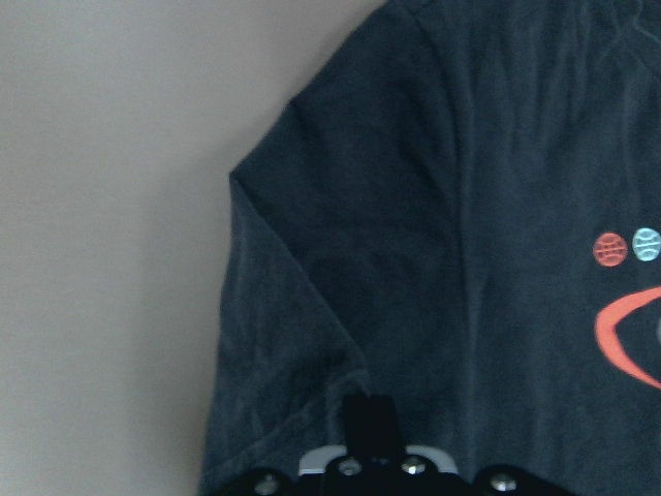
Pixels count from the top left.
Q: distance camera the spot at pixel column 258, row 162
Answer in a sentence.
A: From the lens, the spot at pixel column 258, row 162 is about 203 millimetres away.
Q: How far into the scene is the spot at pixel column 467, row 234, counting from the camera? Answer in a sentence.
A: The spot at pixel column 467, row 234 is at a depth of 232 millimetres.
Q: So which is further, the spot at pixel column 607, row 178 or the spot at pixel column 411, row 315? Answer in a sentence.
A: Of the spot at pixel column 607, row 178 and the spot at pixel column 411, row 315, the one with the larger depth is the spot at pixel column 607, row 178.
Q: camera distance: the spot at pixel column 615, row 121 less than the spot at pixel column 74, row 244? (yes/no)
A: No.
